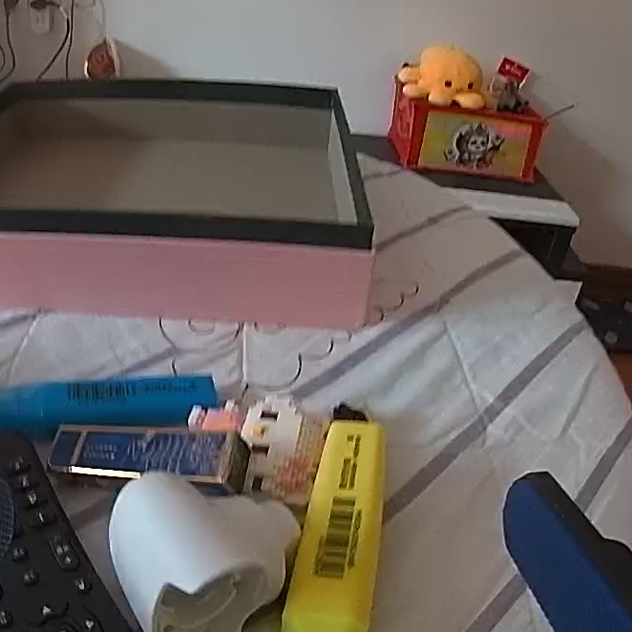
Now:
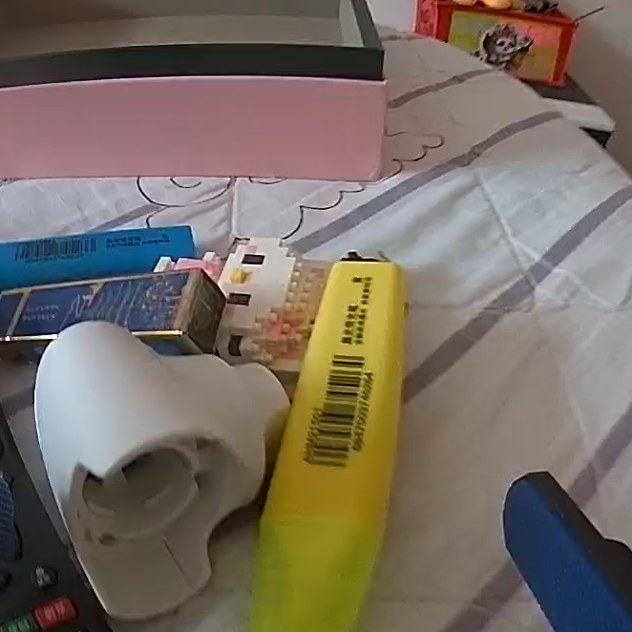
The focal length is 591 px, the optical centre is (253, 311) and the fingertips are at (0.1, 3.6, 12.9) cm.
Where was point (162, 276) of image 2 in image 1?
[203, 432]
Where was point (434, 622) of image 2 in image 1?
out of view
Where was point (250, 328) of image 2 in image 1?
[269, 473]
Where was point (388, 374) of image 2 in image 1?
[373, 510]
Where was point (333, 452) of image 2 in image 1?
[334, 567]
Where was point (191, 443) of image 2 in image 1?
[241, 569]
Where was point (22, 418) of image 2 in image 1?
[88, 533]
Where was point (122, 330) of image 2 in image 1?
[179, 478]
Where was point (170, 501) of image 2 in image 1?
[215, 601]
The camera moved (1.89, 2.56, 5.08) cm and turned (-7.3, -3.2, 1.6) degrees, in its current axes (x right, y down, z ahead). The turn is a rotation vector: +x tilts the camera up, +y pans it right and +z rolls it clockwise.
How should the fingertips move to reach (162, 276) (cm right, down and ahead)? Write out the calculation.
In image 1: (203, 432)
Lens distortion: small
Without the rotation = (203, 432) rotated by (7.3, 3.2, -1.6) degrees = (239, 356)
Disparity in y = 356 - 276 = 80 px
Pixels from centre = 356 - 311 = 45 px
Depth = (focal length * move down - pixels from centre * move ahead) / disparity = (591 * 2.56 - 45 * 5.08) / 80 = (1512.96 - 228.6) / 80 = 1284.36 / 80 = 16.1 cm
Right of the camera = (x - centre x) * depth / focal length = (162 - 253) * 16.1 / 591 = -2.5 cm
Down from the camera = (y - centre y) * depth / focal length = (276 - 311) * 16.1 / 591 = -1.0 cm
Offset = (right, down, depth) - fingertips = (-2.5, -1.0, 16.1) - (0.1, 3.6, 12.9) = (-2.6, -4.6, 3.2) cm
Would the fingertips close on that exact spot? no
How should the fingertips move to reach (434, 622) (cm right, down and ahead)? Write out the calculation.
In image 1: out of view, so can't triangulate
Estimated depth ~ 11.4 cm
Right of the camera ~ 4.0 cm
Down from the camera ~ 7.0 cm
Offset = (right, down, depth) - fingertips = (4.0, 7.0, 11.4) - (0.1, 3.6, 12.9) = (3.9, 3.4, -1.5) cm
Would the fingertips close on that exact spot? no
